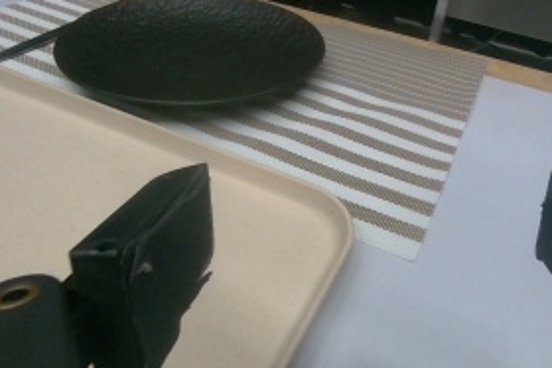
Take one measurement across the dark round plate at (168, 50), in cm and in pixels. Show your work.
True size ≈ 20.2 cm
Edges: (54, 50), (324, 50)
Size in the image = 324 − 54 = 270 px
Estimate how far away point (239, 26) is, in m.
0.398
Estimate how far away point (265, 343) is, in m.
0.177
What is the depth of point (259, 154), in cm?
27.6
